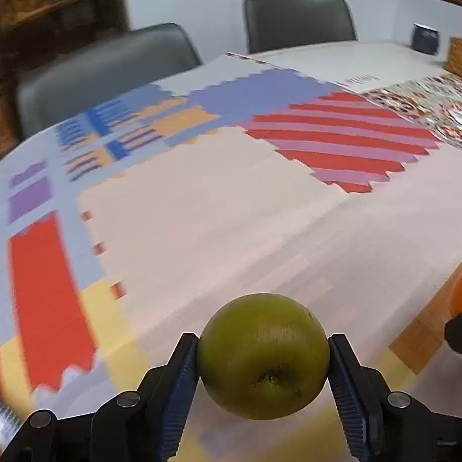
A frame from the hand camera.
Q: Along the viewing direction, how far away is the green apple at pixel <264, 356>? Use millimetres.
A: 103 mm
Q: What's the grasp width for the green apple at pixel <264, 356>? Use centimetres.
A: 4.8 cm
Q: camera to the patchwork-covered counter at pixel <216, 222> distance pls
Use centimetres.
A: 23.4 cm
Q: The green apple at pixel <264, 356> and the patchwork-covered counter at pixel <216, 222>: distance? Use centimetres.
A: 14.9 cm
